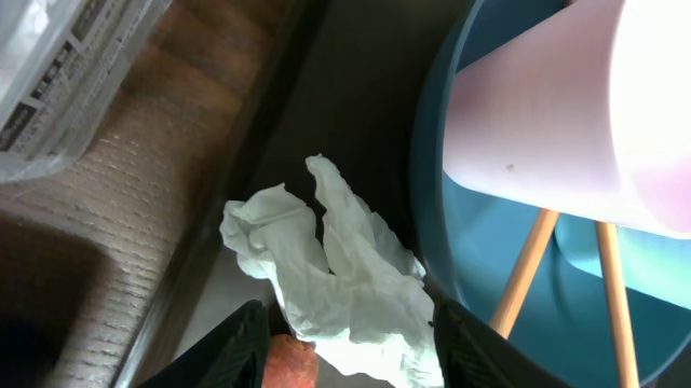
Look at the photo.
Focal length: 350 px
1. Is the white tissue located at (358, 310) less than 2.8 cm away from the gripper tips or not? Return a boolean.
true
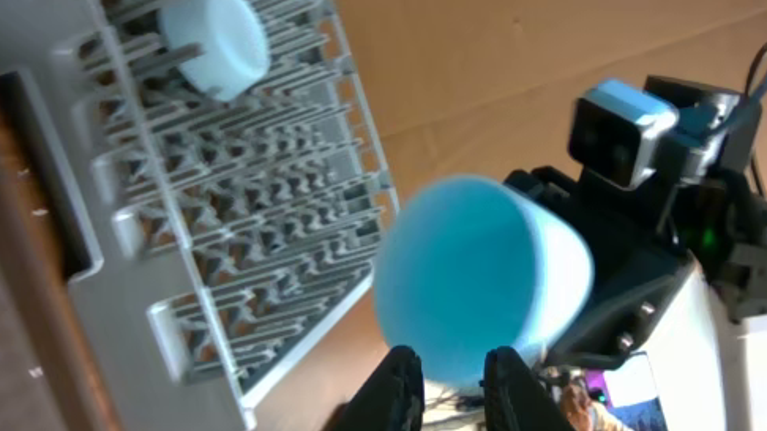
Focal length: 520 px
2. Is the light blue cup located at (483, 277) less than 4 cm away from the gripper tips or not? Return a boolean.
false
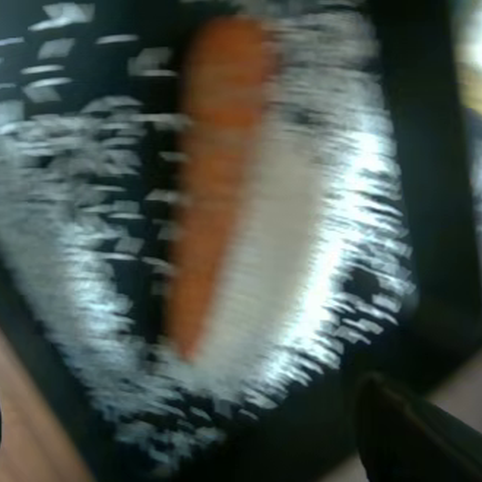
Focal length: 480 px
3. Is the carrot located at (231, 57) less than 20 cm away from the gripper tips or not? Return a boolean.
true
